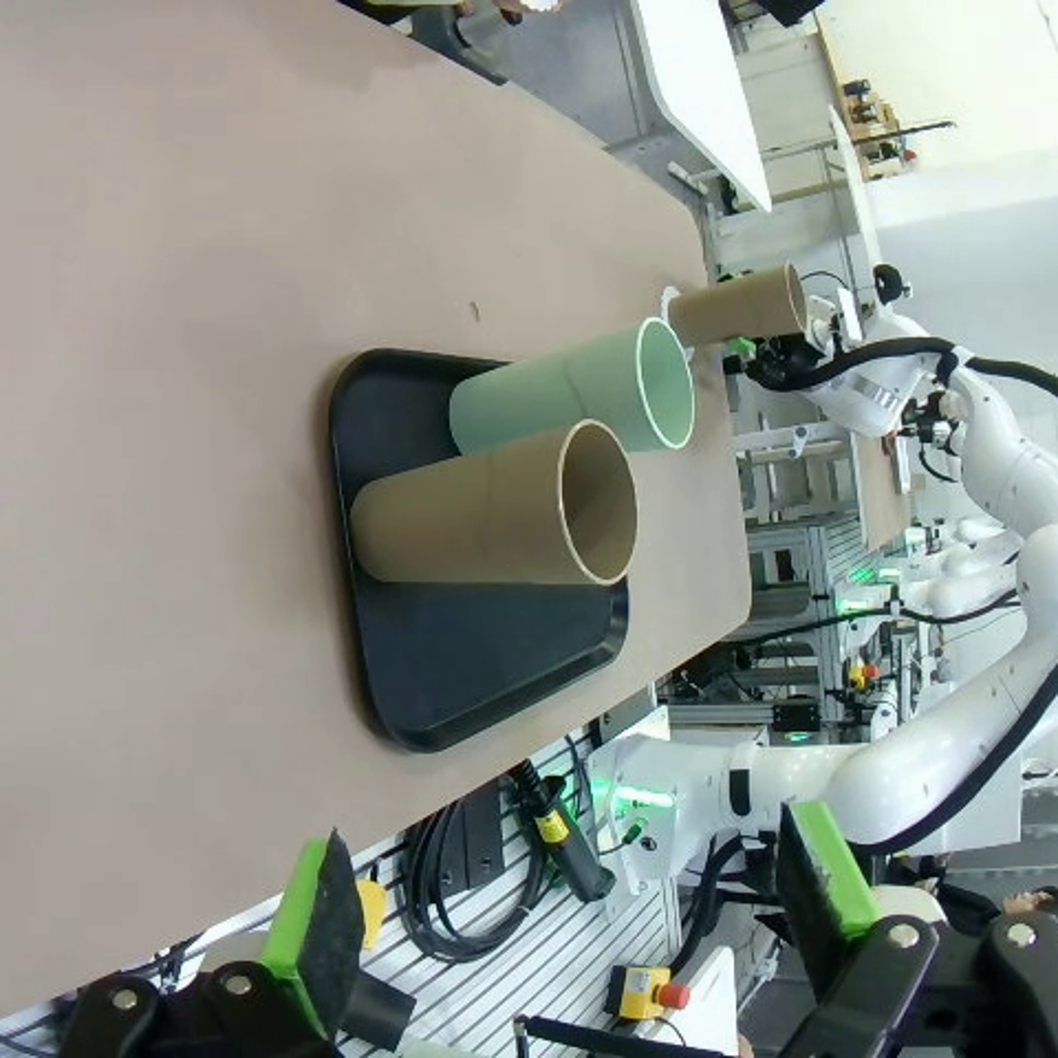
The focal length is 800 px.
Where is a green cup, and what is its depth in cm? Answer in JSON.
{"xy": [624, 380], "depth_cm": 47.7}
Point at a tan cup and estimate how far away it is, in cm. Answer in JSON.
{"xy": [536, 508], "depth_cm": 38.7}
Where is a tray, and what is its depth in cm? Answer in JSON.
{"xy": [452, 655], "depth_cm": 54.8}
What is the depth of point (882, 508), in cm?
245.2
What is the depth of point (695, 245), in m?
1.063
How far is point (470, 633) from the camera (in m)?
0.566
